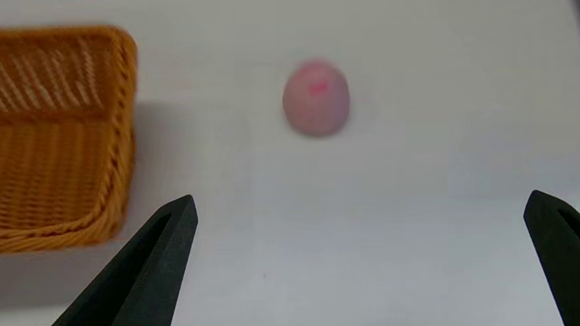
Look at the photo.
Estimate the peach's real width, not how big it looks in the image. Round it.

about 6 cm

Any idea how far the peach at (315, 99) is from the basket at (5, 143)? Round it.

about 28 cm

